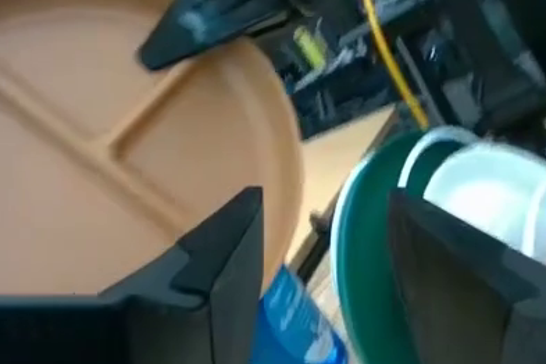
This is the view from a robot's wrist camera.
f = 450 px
does the brown plate near <40, 136> fall within 10 inches of gripper tips
A. Yes B. No
=> A
Say how the jaws should travel, in their own frame, to arrive at the dark green plate near <366, 220>.
A. right: 2.2 inches / down: 5.0 inches / forward: 7.8 inches B. left: 2.2 inches / down: 5.0 inches / forward: 7.8 inches C. left: 2.2 inches / up: 5.0 inches / forward: 7.8 inches D. right: 2.2 inches / up: 5.0 inches / forward: 7.8 inches
=> A
Camera view: the white plate near <484, 200> left or right of the gripper?
A. right B. left
=> A
How much more forward travel do the fingers need to be level with the white plate near <484, 200>?
A. 38.1 inches B. 4.0 inches C. 8.5 inches D. 18.0 inches
=> C
